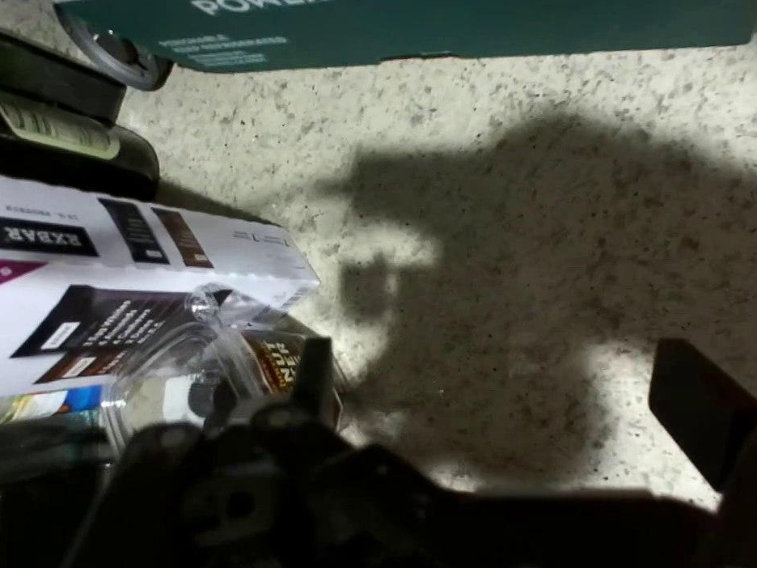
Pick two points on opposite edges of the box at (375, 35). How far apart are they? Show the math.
True size ≈ 41.2 cm
Endpoints: (118, 35), (750, 35)
Apparent size = 750 - 118 = 632 px
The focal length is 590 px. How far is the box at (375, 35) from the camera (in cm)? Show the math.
Distance = focal length · true size / apparent size = 590 · 41.2 / 632 = 38.5 cm
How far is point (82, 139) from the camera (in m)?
0.473
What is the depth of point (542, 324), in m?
0.389
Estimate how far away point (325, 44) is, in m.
0.413
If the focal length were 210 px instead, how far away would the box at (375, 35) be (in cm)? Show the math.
Distance = focal length · true size / apparent size = 210 · 41.2 / 632 = 13.7 cm
